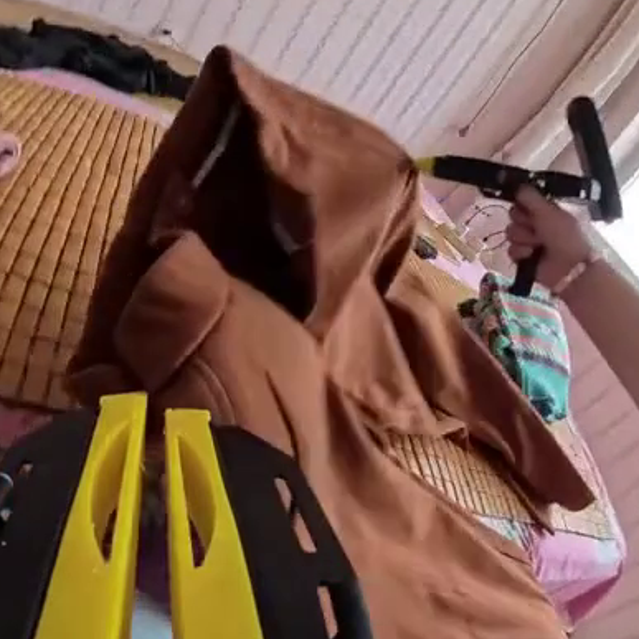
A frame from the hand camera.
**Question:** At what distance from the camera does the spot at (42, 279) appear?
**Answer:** about 43.9 cm

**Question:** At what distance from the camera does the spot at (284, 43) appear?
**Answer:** about 192.2 cm

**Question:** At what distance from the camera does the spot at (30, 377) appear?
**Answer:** about 35.2 cm

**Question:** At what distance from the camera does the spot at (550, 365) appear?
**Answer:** about 109.0 cm

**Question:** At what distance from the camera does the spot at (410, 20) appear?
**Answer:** about 196.2 cm

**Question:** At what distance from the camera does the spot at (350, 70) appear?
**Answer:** about 207.6 cm

